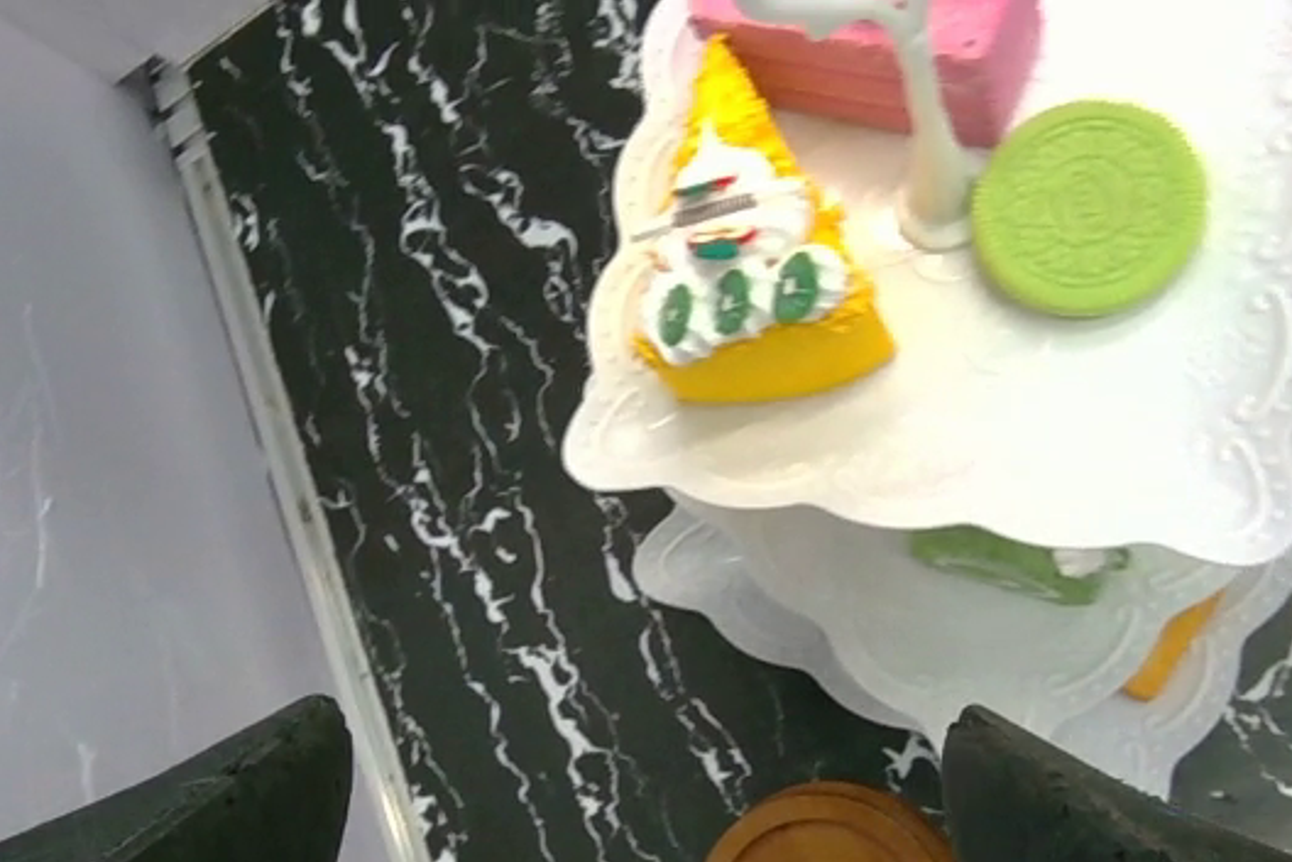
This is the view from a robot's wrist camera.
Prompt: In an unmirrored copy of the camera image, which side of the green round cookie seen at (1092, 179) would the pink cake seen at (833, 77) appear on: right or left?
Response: left

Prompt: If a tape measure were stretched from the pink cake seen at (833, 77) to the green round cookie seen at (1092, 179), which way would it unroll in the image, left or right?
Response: right

